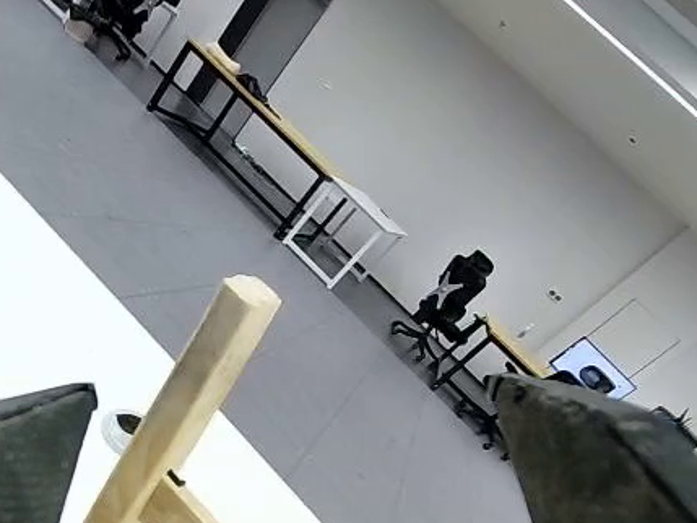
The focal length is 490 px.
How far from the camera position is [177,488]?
7.52 inches

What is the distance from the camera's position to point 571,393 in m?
0.081

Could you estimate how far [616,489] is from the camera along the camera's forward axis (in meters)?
0.062

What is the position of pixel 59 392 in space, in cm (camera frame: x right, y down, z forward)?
(-5.2, 2.3, 8.2)

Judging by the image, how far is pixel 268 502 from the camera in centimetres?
42.2

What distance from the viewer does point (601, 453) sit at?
6.5cm

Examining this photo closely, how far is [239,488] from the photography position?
407mm

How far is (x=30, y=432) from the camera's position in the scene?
6.7 centimetres

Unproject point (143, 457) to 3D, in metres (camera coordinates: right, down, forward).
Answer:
(-0.081, 0.077, 0.180)

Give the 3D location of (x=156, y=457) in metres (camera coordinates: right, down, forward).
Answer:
(-0.075, 0.076, 0.180)

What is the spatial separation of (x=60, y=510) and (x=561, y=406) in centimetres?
8.5

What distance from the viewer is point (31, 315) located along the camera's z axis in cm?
39.7

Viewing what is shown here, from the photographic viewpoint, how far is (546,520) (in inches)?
3.06
